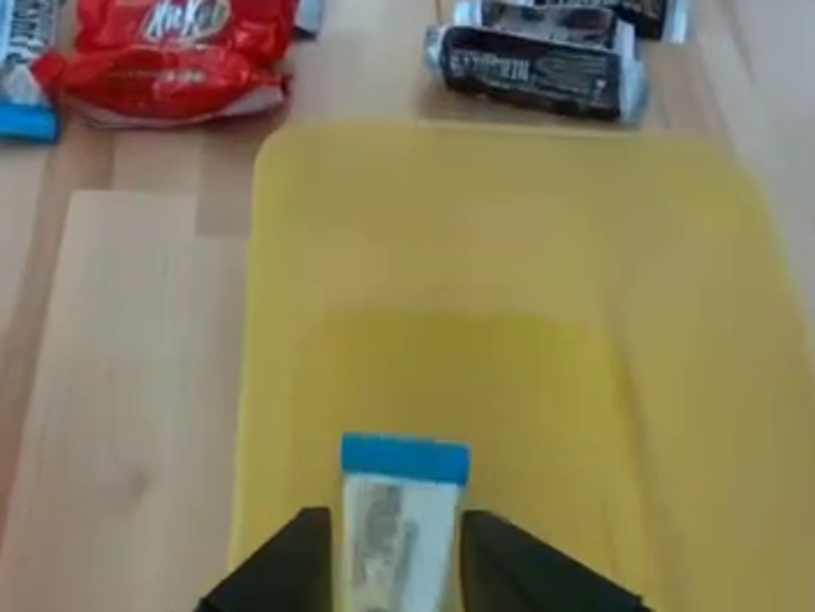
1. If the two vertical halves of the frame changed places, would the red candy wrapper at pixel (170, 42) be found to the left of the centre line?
no
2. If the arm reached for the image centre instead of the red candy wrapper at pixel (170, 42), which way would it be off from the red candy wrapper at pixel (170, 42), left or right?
right
